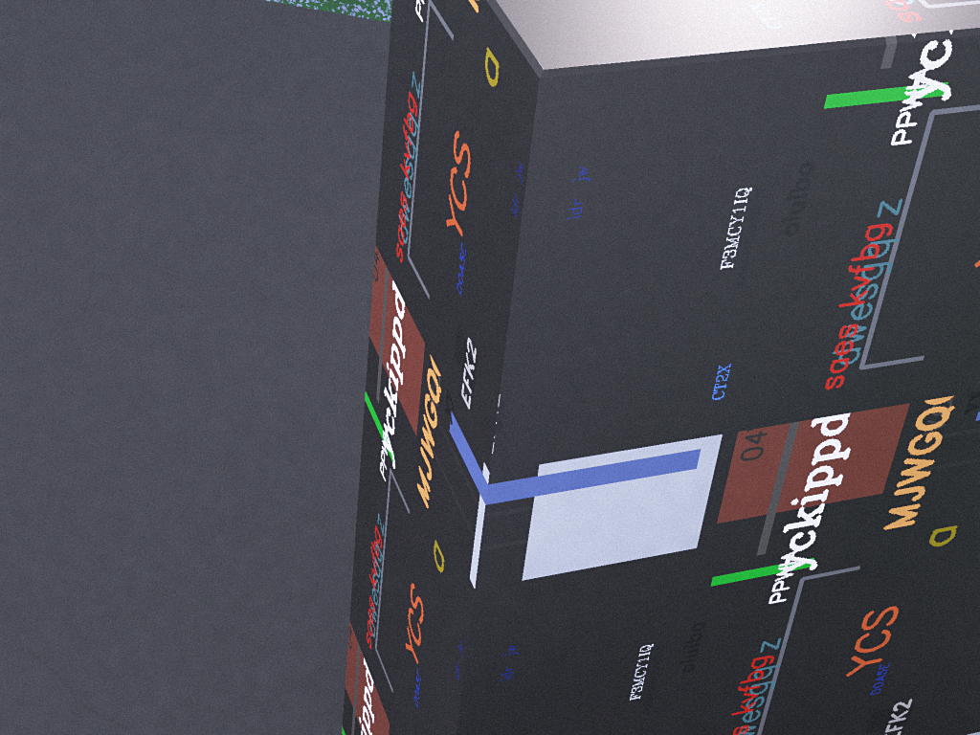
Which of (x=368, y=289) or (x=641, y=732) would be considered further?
(x=368, y=289)

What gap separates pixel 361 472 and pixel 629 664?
0.068 m

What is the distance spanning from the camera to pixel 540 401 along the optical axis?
287 mm

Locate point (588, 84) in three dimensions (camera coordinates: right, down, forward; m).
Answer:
(0.013, -0.038, 0.253)

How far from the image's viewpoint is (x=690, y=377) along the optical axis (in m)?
0.295

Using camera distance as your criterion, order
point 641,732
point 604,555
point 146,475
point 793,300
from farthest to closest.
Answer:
point 146,475 > point 641,732 > point 604,555 > point 793,300

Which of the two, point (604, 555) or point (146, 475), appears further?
point (146, 475)

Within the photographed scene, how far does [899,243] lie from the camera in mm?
292

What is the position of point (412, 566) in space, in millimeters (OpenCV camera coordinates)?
(-14, 36, 343)

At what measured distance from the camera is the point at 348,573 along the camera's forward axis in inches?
19.55

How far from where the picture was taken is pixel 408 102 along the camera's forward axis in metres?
0.306

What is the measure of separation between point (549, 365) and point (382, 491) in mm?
83

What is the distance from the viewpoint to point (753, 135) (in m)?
0.268

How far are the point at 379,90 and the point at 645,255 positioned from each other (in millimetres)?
424

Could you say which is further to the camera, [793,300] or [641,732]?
[641,732]

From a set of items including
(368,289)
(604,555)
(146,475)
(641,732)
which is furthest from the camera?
(368,289)

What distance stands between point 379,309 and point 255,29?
395 millimetres

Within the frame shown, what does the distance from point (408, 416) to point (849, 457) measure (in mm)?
76

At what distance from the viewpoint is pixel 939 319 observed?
30.6 centimetres

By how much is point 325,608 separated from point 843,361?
0.709ft

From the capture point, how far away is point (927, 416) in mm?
320

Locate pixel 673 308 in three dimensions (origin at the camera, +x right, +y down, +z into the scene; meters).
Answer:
(0.027, -0.009, 0.284)

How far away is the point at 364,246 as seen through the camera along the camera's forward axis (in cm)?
61.0
